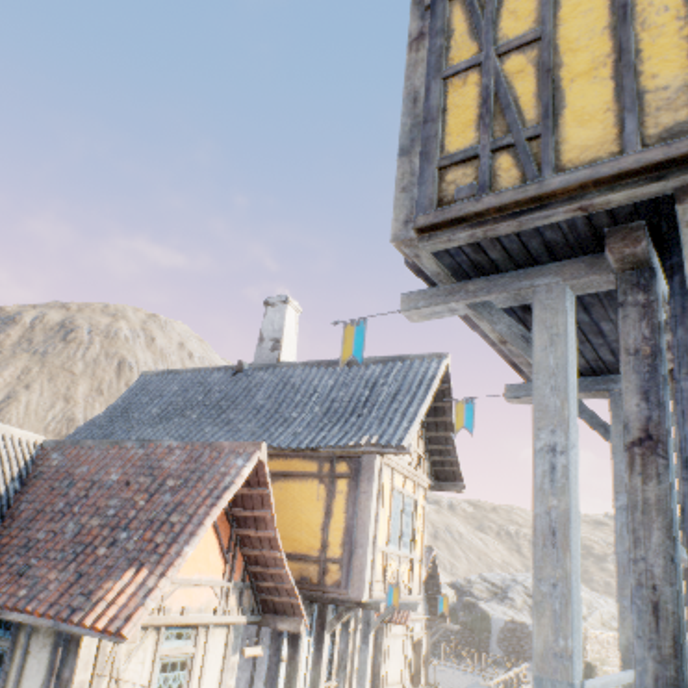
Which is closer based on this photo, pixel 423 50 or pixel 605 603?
pixel 423 50

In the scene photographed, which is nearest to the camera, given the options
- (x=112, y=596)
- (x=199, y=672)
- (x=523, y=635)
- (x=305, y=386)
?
(x=112, y=596)

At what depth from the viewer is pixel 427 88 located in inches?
206

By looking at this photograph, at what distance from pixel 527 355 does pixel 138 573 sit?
6113 millimetres

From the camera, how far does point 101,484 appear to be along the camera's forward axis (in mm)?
10247

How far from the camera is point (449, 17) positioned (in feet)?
17.9

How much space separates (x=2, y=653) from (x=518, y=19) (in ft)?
32.7

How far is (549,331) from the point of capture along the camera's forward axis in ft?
15.4

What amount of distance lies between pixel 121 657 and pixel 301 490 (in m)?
5.56

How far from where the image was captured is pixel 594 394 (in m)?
7.09

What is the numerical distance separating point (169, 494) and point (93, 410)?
73.3 meters

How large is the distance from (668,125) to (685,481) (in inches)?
87.0

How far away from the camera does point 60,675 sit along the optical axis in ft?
25.0

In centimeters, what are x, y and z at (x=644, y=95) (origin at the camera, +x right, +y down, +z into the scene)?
(195, -160, 411)

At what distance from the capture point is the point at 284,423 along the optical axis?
14331mm

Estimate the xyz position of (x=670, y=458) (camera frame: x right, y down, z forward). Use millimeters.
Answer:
(2128, 771, 3968)

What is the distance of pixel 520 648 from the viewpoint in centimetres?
3877

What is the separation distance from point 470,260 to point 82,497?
817 cm

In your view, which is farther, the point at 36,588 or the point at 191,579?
the point at 191,579

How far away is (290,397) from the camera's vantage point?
1545cm

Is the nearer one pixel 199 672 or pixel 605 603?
pixel 199 672

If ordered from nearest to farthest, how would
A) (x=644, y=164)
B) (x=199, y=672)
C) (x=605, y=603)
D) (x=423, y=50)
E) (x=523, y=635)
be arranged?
(x=644, y=164) < (x=423, y=50) < (x=199, y=672) < (x=523, y=635) < (x=605, y=603)

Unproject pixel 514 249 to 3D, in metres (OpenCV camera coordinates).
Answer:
(1.33, -0.72, 4.81)
